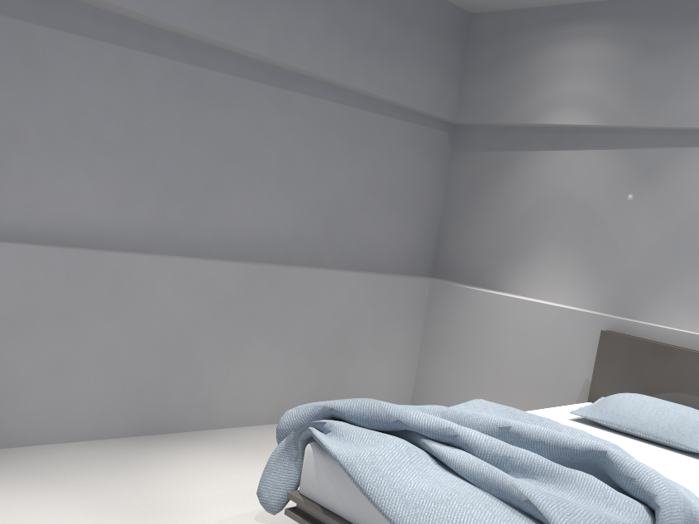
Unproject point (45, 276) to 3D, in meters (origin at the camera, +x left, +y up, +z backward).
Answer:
(1.34, -0.07, -3.29)

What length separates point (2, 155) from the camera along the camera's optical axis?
318 centimetres

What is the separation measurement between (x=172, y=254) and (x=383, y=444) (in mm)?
1841

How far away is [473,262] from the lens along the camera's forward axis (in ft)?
16.4

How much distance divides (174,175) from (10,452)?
1477 millimetres

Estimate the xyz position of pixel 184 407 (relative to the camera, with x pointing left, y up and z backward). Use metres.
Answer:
(0.85, -0.75, -3.83)

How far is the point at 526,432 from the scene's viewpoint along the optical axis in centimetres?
262

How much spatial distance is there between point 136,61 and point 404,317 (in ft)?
7.50

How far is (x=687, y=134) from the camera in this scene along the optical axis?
4009 mm

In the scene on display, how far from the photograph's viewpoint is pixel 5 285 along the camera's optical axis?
318 cm

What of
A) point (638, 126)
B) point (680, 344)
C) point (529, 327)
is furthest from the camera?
point (529, 327)

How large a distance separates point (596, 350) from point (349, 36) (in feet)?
7.56

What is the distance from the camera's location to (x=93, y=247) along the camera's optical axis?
3.51m

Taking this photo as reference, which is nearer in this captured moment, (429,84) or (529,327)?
(529,327)

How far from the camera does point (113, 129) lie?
11.5 feet

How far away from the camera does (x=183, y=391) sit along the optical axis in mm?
3815

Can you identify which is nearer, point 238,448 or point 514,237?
point 238,448

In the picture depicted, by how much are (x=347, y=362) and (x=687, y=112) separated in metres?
2.42

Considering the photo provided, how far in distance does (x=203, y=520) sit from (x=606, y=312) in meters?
2.62

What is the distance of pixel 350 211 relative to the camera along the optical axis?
4618 millimetres

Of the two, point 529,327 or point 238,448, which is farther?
point 529,327

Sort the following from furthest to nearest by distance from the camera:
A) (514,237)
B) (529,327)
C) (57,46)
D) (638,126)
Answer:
(514,237), (529,327), (638,126), (57,46)

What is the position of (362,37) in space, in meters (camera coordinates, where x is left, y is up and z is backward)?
(-0.08, 1.33, -4.32)
